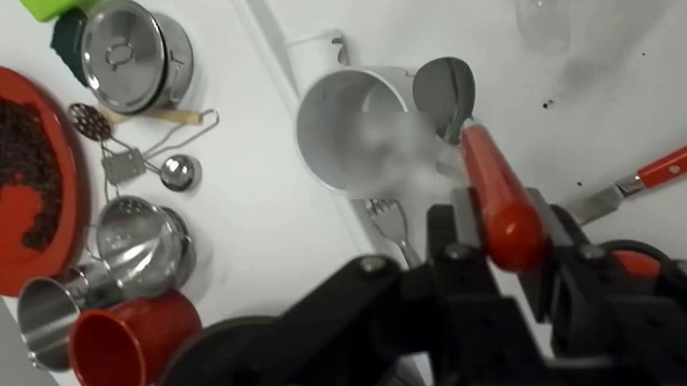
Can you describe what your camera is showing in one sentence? A black gripper holds a red-handled utensil over a white surface, with a white cup, metal pots and utensils, a red cup and a red plate of dark bits around it.
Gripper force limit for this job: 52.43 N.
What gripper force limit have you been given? 52.43 N
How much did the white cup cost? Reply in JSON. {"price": null, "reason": "The photo doesn't show what the white cup cost."}
From the point at (330,134), how far is the surface at (562,223) in m? 0.270 m
